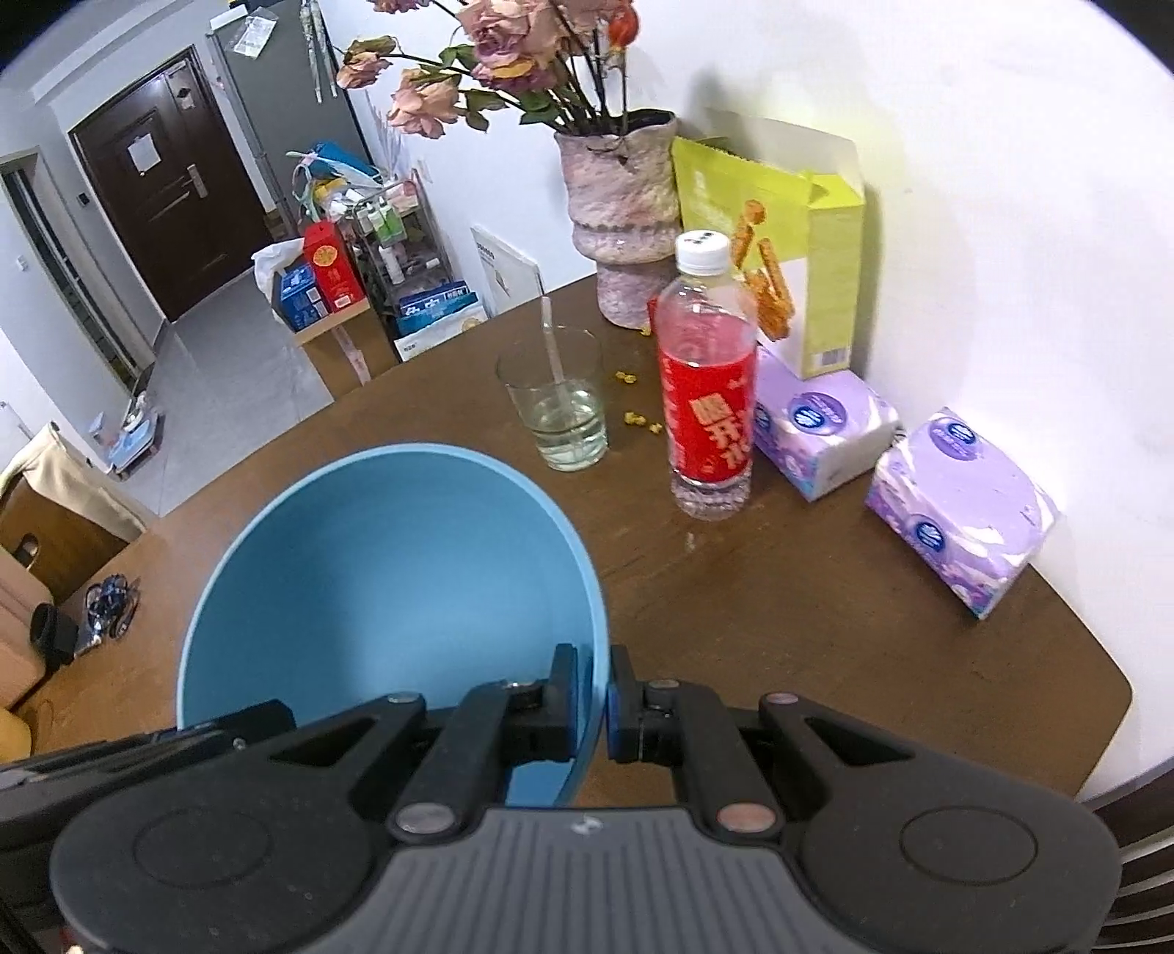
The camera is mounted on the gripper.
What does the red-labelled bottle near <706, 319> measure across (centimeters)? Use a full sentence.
The real-world width of the red-labelled bottle near <706, 319> is close to 5.9 cm.

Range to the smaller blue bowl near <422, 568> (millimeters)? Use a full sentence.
From the viewpoint of this photo, the smaller blue bowl near <422, 568> is 192 mm away.

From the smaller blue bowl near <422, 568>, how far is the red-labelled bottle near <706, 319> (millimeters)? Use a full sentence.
distance from the smaller blue bowl near <422, 568> to the red-labelled bottle near <706, 319> is roughly 210 mm

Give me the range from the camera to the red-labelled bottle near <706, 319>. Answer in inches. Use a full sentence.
Seen from the camera, the red-labelled bottle near <706, 319> lies at a depth of 11.5 in.

